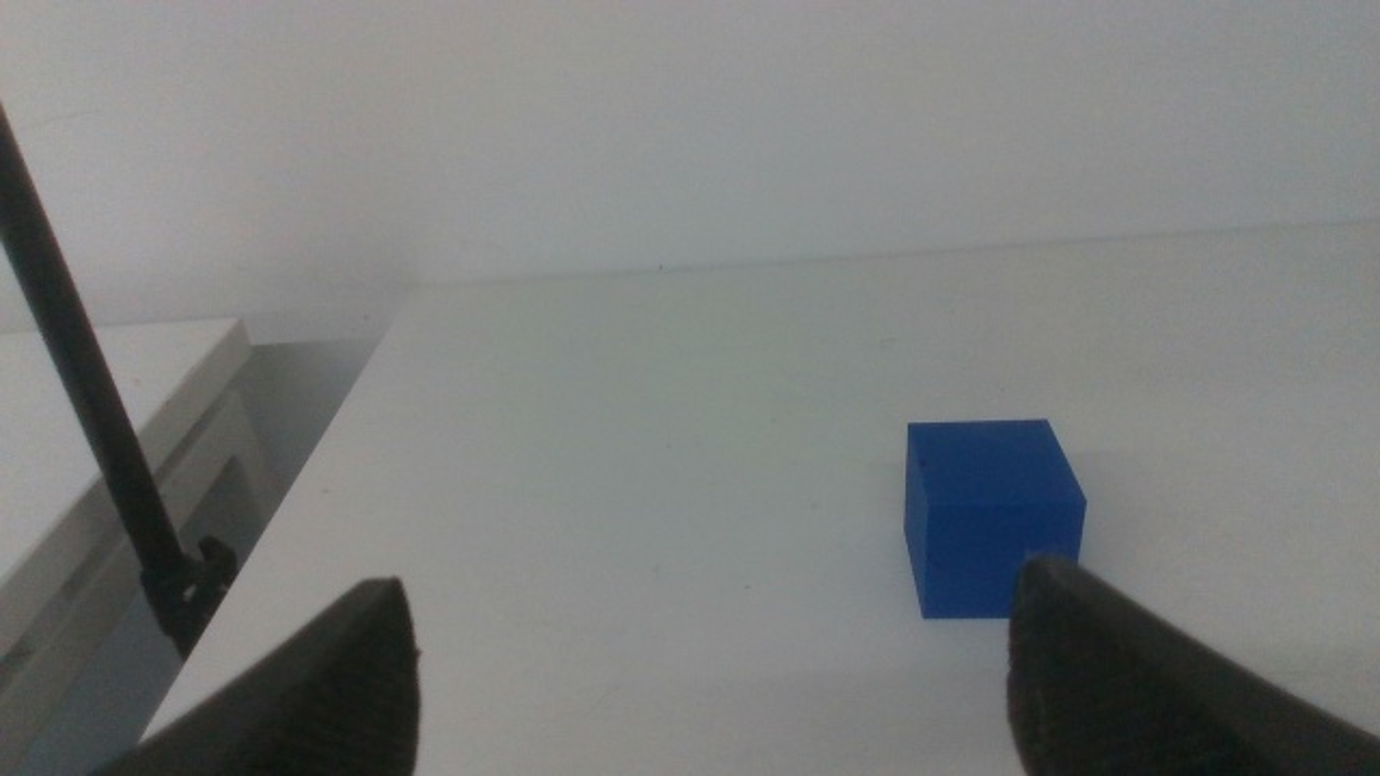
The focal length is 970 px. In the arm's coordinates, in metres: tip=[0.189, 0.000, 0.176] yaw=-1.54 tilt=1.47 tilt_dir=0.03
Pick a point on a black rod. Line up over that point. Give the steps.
Black rod: pixel (98, 410)
Going straight down, the gripper lands: below the image
Error right in the image ≈ -0.265 m
Error up in the image ≈ 0.284 m
Image right, in the arm's axes = (cos(yaw), sin(yaw)) = (cos(-1.54), sin(-1.54)) = (0.031, -1.000)
Image up, in the arm's axes = (-sin(yaw), cos(yaw)) = (1.000, 0.031)
Move = error right × image right + error up × image up = -0.265 × (0.031, -1.000) + 0.284 × (1.000, 0.031) = (0.276, 0.274) m
Goal = tip + move = (0.189, 0.000) + (0.276, 0.274) = (0.465, 0.274) m
Distance to move = √(0.276² + 0.274²) = 0.389 m
Lined up before the move (within 0.02 m)? 0.389 ≥ 0.02, so no
